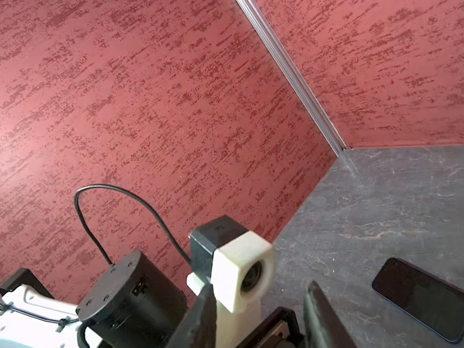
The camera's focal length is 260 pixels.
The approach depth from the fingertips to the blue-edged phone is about 0.19m.
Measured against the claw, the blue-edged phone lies right.
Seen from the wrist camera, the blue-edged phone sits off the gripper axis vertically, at 0.28m down.
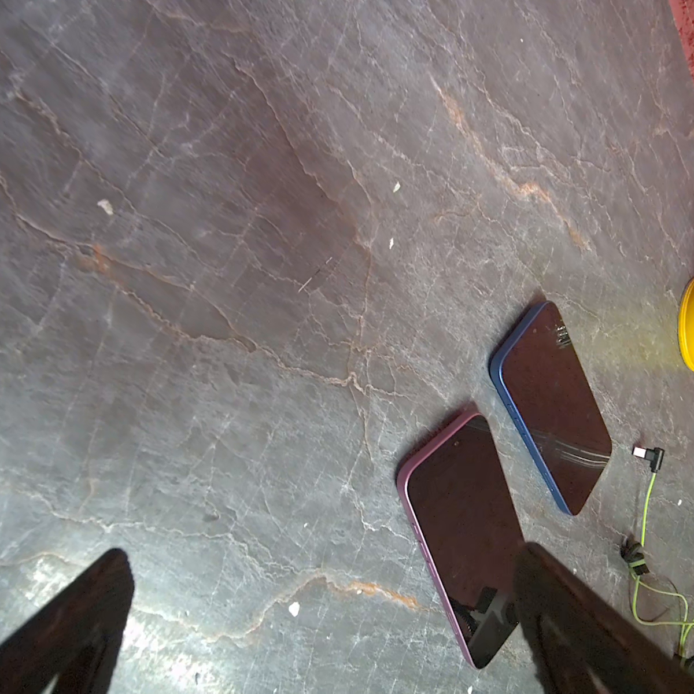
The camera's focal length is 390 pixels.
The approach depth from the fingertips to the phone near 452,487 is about 0.10m.
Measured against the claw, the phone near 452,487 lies right.
